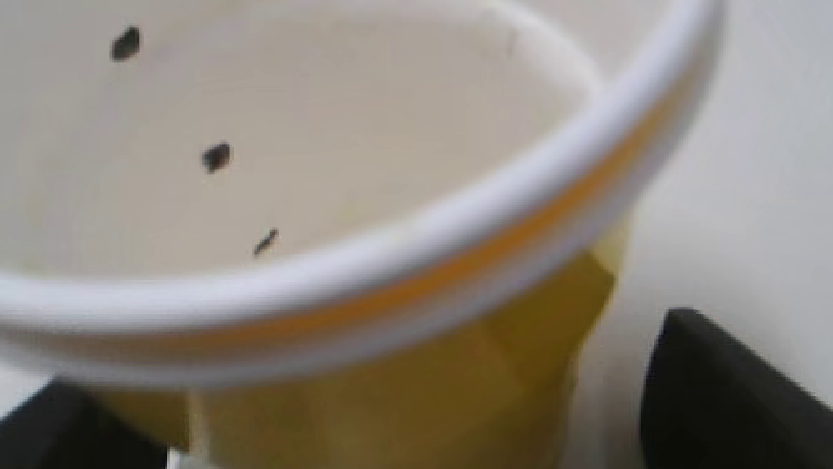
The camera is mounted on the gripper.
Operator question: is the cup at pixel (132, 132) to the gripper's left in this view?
yes
